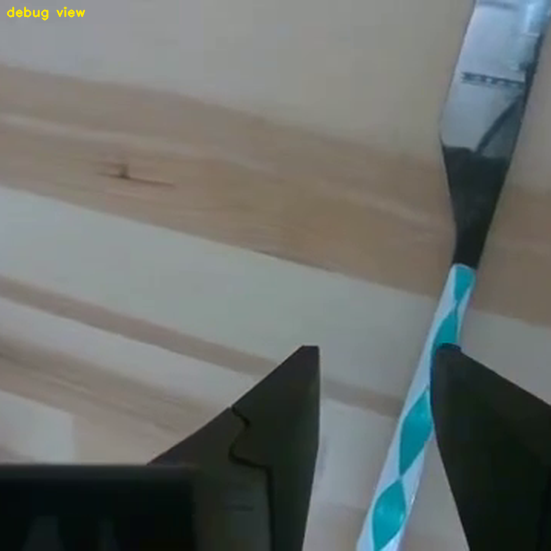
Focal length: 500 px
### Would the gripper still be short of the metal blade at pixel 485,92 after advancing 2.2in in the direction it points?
nope

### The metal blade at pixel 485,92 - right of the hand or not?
yep

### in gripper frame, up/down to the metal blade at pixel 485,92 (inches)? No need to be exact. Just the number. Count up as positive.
2

